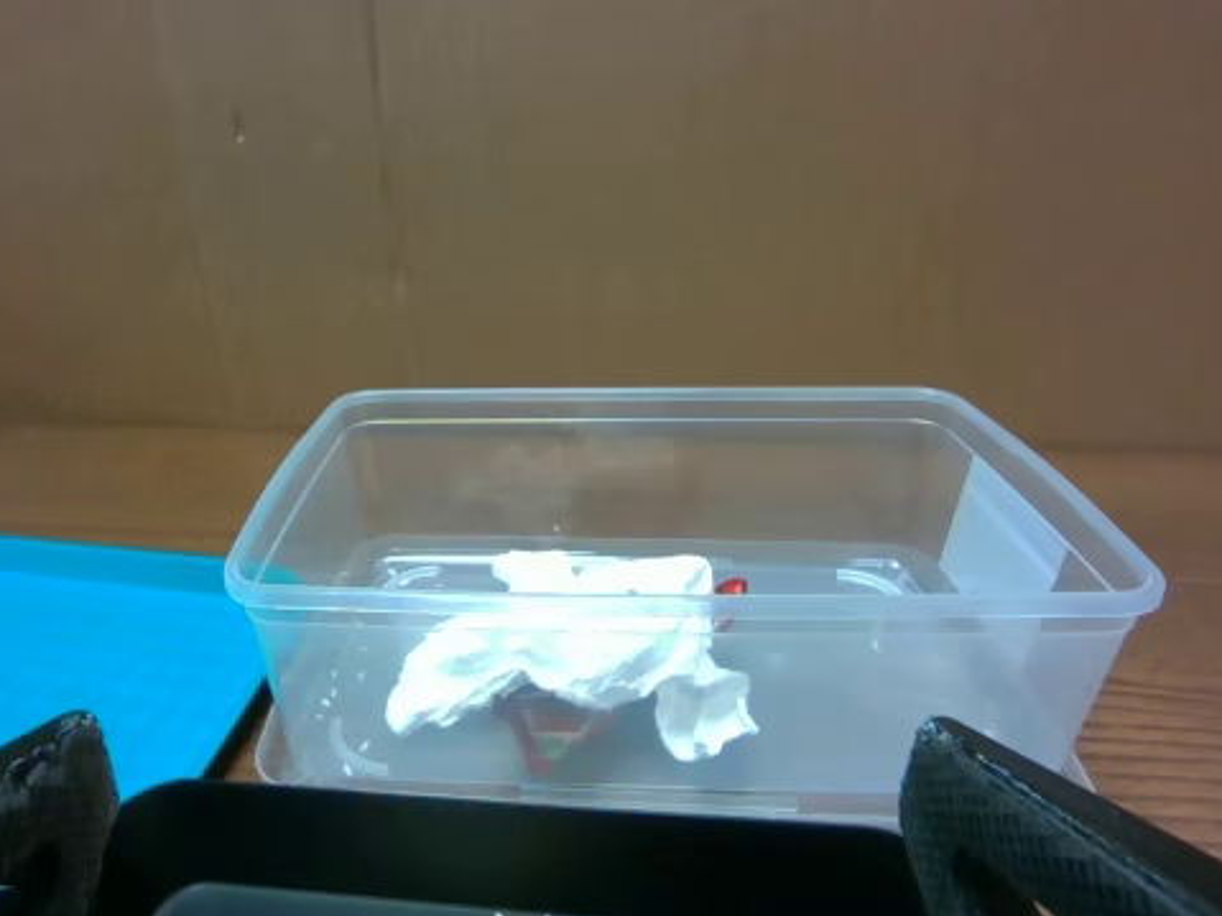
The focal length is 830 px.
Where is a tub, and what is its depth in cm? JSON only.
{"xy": [690, 422], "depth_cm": 42.9}
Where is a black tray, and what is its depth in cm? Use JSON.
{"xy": [511, 830], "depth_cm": 27.0}
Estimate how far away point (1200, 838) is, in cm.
29.8
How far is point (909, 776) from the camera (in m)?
0.094
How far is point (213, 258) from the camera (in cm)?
61.7
